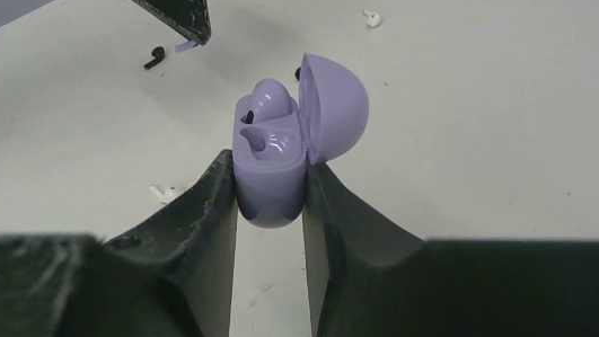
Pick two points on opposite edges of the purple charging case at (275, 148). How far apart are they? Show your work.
Real span ~ 4.7 cm
Edges: (237, 197), (342, 66)
Span in pixels = sqrt((342 - 237)**2 + (197 - 66)**2) = 168 px
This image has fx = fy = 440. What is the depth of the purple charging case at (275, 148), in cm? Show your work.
Distance from the camera = focal length * real span / span in pixels = 440 * 4.7 / 168 = 12.3 cm
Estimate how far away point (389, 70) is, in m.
0.428
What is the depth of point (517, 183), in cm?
32.2
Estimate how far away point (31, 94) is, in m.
0.490
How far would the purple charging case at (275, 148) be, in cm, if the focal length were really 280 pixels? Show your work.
Distance from the camera = focal length * real span / span in pixels = 280 * 4.7 / 168 = 7.8 cm
